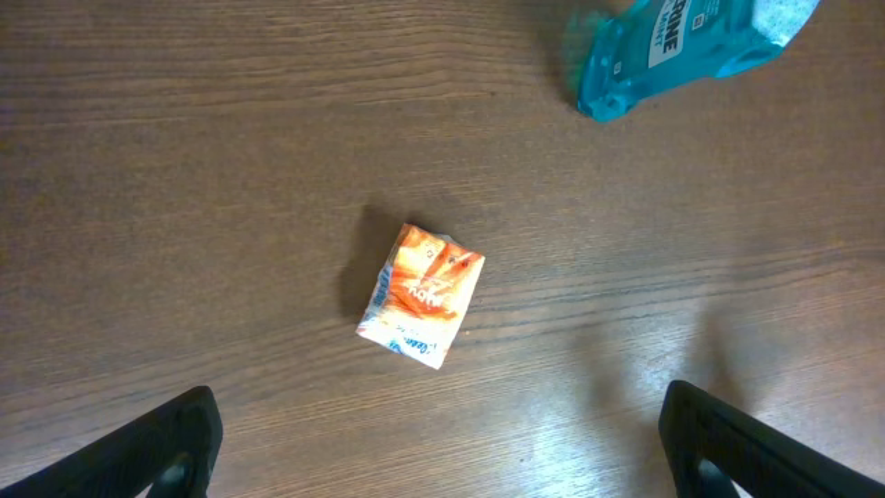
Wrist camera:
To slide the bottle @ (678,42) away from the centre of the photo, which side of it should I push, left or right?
Left

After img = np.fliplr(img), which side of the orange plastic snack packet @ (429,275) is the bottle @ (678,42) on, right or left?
Left

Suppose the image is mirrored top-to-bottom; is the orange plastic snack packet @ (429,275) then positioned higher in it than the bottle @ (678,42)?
Yes

